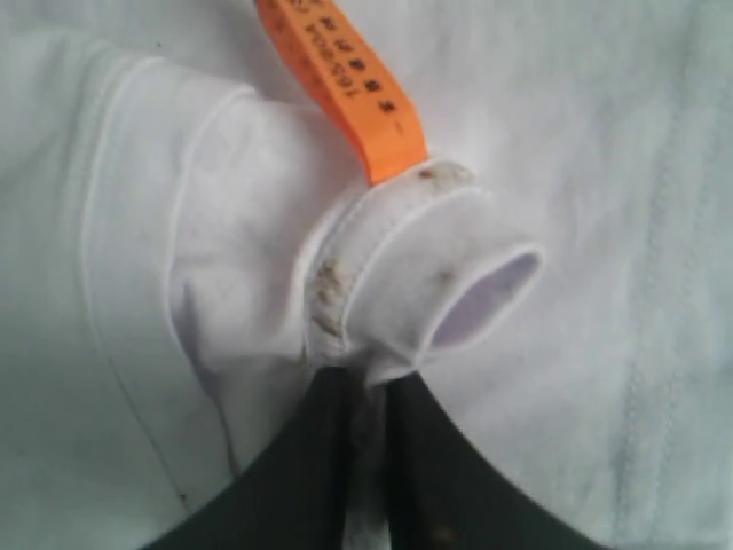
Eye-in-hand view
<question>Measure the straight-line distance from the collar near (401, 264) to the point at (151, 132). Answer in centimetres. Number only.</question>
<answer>6.2</answer>
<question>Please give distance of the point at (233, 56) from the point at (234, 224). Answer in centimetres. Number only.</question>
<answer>4.8</answer>
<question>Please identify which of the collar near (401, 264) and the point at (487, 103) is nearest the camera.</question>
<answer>collar near (401, 264)</answer>
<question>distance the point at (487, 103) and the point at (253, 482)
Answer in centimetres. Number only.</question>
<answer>10.6</answer>
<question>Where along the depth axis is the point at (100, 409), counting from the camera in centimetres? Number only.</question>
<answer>12.5</answer>
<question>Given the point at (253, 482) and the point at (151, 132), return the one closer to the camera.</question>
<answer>point at (253, 482)</answer>
